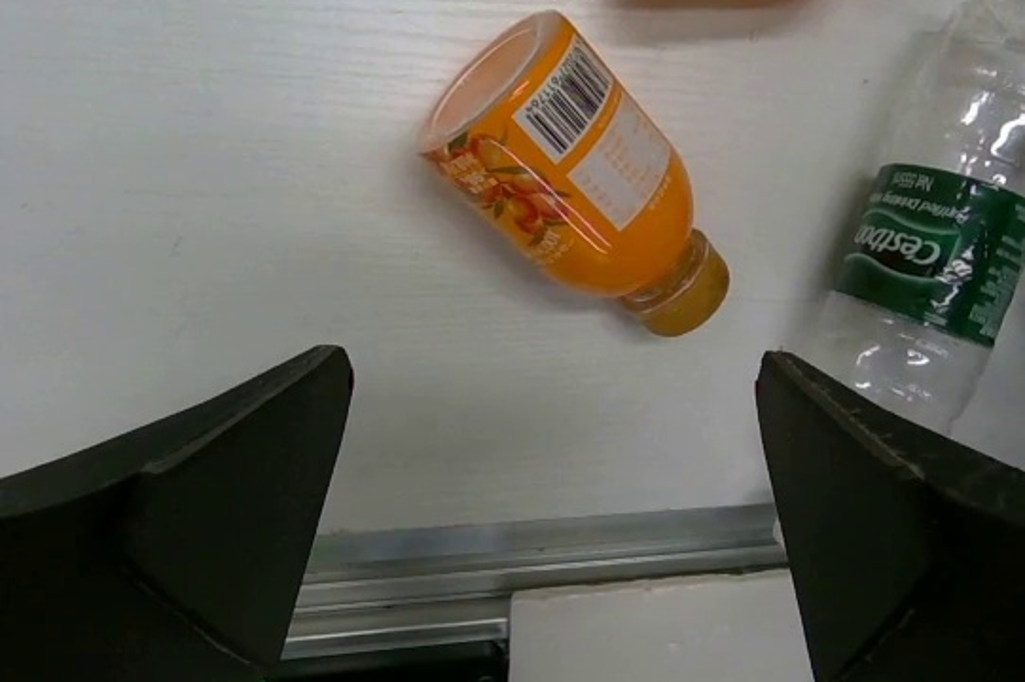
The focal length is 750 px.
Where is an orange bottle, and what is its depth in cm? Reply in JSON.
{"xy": [539, 133], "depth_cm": 21.1}
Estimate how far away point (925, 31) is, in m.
0.31
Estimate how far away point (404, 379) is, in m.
0.29
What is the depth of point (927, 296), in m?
0.26
